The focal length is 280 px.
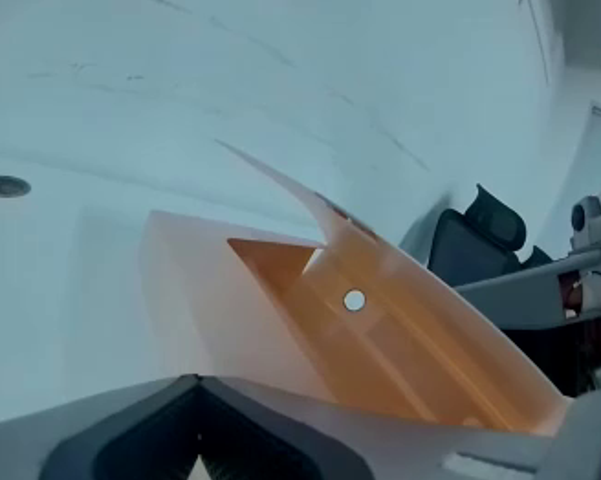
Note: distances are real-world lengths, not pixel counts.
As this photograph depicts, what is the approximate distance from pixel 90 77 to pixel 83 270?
0.319 metres

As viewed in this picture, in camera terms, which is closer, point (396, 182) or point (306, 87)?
point (306, 87)

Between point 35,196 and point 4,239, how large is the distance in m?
0.106

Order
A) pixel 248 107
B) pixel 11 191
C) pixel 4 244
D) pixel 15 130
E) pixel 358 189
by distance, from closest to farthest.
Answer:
pixel 4 244, pixel 11 191, pixel 15 130, pixel 248 107, pixel 358 189

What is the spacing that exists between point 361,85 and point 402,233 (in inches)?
24.04

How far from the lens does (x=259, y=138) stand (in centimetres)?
53.9

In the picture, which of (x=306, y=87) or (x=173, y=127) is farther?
(x=306, y=87)

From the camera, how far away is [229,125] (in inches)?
19.14

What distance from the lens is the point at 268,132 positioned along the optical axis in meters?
0.545

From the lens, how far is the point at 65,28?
0.238 metres

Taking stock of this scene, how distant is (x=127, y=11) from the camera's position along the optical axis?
28.5 centimetres

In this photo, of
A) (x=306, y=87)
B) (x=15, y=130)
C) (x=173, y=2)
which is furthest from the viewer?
(x=306, y=87)

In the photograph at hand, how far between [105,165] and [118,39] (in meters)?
0.209

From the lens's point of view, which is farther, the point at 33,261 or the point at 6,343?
the point at 33,261

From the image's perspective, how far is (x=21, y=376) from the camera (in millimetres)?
94

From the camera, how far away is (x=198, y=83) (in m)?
0.412

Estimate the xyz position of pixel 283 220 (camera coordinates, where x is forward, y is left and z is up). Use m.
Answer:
(0.683, 0.041, 0.047)

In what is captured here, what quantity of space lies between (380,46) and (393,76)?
3.53 inches

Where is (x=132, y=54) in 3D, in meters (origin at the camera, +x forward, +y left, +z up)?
(0.321, 0.233, 0.295)

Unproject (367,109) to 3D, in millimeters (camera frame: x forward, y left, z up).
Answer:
(679, -177, 317)

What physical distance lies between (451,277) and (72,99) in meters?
1.260

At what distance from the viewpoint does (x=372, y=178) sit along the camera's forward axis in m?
0.823

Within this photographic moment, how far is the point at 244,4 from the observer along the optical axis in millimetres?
390
